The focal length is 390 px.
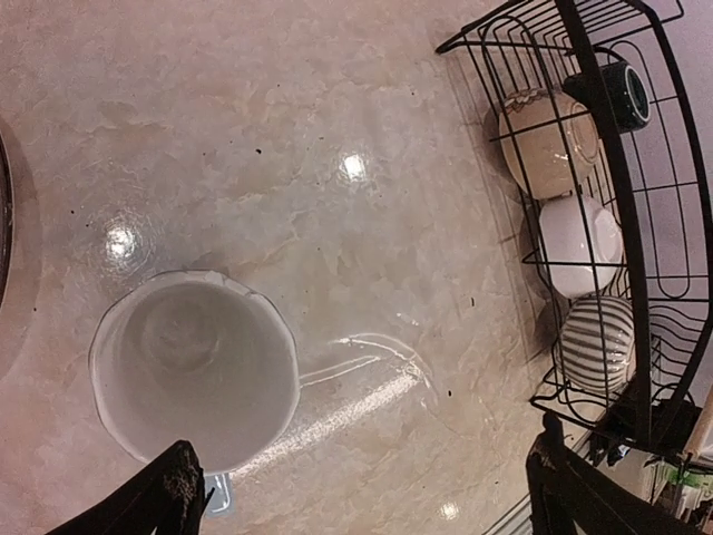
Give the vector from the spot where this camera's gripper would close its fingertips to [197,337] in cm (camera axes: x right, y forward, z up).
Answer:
(-10.4, 14.3, 0.7)

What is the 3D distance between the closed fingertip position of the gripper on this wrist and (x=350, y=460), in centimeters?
22.2

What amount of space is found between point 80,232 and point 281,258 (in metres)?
0.136

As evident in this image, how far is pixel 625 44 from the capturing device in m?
0.428

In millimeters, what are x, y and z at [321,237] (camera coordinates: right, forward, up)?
(-26, 279, 22)

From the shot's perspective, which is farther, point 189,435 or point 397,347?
point 397,347

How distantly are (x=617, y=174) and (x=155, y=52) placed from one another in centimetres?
32.5

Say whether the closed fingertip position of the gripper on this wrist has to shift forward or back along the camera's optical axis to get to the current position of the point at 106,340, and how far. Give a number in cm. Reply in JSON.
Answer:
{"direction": "forward", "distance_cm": 2.5}

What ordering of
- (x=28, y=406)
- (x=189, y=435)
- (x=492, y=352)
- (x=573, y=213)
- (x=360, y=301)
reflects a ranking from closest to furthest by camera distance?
(x=189, y=435), (x=28, y=406), (x=360, y=301), (x=573, y=213), (x=492, y=352)

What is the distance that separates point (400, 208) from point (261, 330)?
7.37 inches

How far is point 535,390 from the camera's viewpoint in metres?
0.403

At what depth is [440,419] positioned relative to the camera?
333 millimetres

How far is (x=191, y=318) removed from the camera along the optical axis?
235 millimetres

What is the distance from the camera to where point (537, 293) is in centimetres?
39.9

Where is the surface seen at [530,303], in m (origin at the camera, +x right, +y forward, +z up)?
(0.185, 0.393, -0.038)

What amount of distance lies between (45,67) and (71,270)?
141 mm

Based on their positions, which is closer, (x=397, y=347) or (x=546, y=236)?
(x=397, y=347)

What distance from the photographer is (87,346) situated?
0.202 metres

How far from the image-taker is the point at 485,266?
0.357 m

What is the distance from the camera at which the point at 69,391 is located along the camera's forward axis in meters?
0.195

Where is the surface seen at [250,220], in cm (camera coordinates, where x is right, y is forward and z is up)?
(-7.1, 25.4, 3.2)

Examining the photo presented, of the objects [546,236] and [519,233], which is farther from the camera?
[519,233]

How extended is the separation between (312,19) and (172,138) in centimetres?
15.1

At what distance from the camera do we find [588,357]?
315 mm

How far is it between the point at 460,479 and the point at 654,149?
53.1 cm

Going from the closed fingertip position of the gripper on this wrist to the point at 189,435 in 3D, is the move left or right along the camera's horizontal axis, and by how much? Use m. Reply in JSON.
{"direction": "left", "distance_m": 0.074}

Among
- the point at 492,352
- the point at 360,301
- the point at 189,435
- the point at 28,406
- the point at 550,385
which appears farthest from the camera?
the point at 550,385
